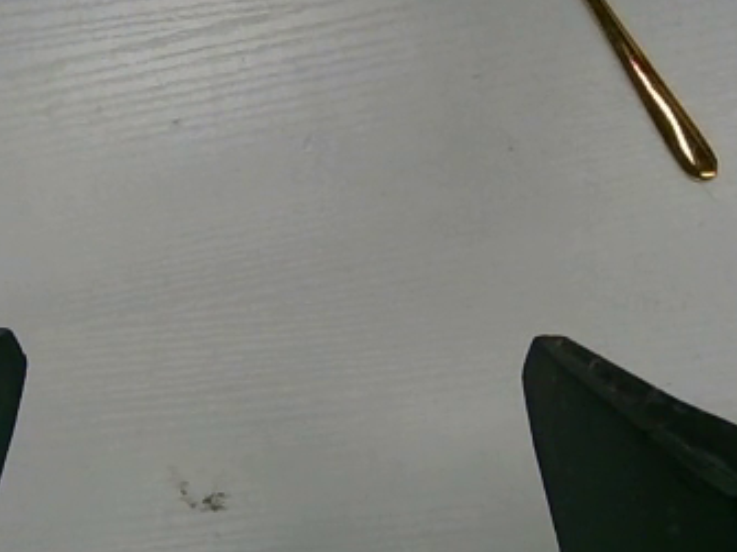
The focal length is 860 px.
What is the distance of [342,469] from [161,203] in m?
0.11

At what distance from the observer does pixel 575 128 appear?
289 millimetres

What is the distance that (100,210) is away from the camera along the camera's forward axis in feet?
0.94

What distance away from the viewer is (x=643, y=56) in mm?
288

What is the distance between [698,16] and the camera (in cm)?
28.9

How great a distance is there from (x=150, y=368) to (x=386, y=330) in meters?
0.08

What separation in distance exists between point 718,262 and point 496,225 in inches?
2.92

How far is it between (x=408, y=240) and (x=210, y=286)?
6.9 cm

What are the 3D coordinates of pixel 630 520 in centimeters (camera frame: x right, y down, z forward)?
(3.1, 2.9, 10.7)

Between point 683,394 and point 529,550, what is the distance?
0.240 feet

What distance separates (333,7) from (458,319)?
0.11 metres

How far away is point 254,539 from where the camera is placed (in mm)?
293

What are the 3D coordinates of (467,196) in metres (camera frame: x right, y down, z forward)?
(0.032, -0.027, 0.290)

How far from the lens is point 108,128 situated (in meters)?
0.29

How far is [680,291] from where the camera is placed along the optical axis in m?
0.29

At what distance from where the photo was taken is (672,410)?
10.8 cm

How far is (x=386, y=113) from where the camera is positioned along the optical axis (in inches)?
11.34

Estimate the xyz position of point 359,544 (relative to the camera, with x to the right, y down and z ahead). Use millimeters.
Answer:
(-3, 91, 294)
